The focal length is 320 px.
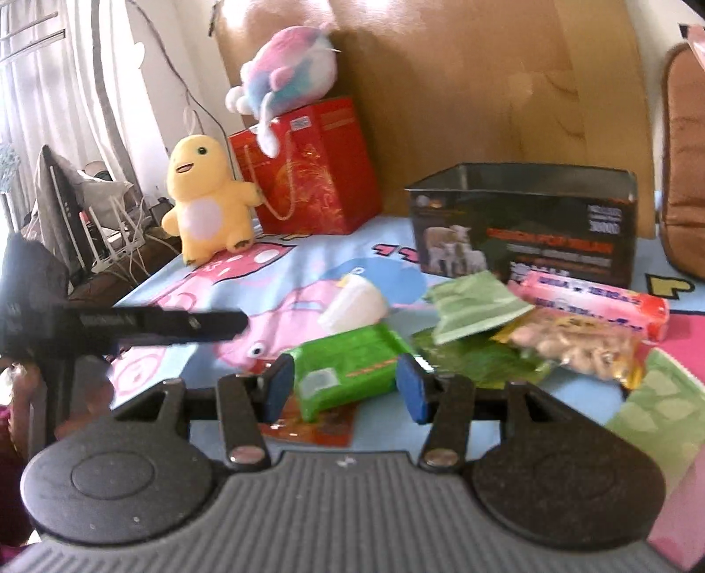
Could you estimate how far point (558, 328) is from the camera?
16.1cm

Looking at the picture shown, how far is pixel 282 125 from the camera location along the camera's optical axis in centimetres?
42.1

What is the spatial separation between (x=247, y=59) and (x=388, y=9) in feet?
1.121

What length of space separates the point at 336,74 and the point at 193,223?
33.5 centimetres

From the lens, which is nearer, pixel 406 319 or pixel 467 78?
pixel 406 319

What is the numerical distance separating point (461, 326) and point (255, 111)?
403 millimetres

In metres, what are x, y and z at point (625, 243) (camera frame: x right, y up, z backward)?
(0.185, 0.026, -0.156)

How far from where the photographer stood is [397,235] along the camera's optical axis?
16.18 inches

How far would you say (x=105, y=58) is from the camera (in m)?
0.644

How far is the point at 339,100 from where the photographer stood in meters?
0.425

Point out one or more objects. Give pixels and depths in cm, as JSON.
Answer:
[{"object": "white cup", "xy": [355, 306], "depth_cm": 24.1}, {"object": "bright green packet", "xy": [353, 366], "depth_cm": 19.0}, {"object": "open dark tin box", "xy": [524, 225], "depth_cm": 21.1}, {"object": "long pink pack", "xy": [595, 309], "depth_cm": 16.4}, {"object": "pale green pouch", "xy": [476, 304], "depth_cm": 19.7}, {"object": "yellow plush toy", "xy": [205, 203], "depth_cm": 48.6}]

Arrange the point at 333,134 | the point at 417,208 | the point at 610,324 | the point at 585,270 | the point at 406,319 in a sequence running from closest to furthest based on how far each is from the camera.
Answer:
1. the point at 610,324
2. the point at 585,270
3. the point at 406,319
4. the point at 417,208
5. the point at 333,134

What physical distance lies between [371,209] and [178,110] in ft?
1.915

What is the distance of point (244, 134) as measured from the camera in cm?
48.1

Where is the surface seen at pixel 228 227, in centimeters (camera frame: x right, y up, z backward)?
(-18.9, 9.1, -51.3)

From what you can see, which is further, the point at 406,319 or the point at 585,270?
the point at 406,319

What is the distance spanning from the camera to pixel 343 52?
417 mm

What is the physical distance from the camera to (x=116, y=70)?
25.97 inches
